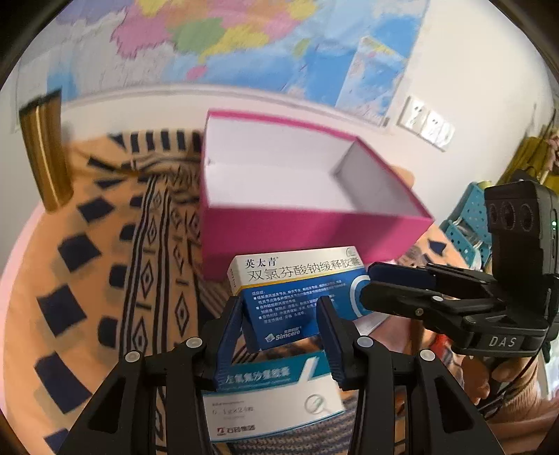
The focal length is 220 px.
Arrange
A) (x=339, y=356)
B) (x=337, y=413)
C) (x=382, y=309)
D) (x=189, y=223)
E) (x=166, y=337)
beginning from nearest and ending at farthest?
(x=339, y=356)
(x=382, y=309)
(x=337, y=413)
(x=166, y=337)
(x=189, y=223)

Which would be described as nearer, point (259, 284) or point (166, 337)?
point (259, 284)

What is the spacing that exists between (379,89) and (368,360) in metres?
0.497

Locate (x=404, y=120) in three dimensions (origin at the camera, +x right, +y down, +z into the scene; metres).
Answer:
(0.300, -0.306, 0.397)

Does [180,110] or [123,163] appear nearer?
[123,163]

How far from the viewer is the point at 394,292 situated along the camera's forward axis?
115 mm

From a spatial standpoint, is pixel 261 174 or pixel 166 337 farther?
pixel 261 174

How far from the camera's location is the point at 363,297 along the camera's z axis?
5.00 inches

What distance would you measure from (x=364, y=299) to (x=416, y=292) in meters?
0.034

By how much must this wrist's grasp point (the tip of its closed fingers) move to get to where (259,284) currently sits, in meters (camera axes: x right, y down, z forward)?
(-0.012, -0.012, -0.002)

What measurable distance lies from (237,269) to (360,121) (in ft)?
1.438

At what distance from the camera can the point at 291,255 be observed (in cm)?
15.0

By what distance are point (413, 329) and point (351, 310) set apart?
5.31 inches

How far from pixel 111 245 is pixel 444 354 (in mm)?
471

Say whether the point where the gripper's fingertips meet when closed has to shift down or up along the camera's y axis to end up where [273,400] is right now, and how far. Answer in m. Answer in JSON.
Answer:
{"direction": "down", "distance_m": 0.087}

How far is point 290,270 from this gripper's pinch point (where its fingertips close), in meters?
0.024

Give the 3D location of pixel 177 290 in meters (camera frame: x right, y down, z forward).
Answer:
(-0.106, 0.045, 0.200)

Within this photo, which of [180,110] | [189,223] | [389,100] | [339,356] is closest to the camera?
[339,356]

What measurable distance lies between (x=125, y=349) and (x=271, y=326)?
14.5 centimetres

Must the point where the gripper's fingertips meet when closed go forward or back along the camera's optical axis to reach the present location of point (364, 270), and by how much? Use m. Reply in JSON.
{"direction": "forward", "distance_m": 0.037}

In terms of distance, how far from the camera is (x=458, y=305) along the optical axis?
8.8cm

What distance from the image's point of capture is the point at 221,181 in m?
0.325

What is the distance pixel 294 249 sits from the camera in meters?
0.205

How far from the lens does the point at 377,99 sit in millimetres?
354

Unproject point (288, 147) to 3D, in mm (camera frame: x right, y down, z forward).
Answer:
(13, -181, 364)

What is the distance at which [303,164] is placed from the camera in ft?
1.324

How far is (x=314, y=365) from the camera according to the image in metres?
0.167
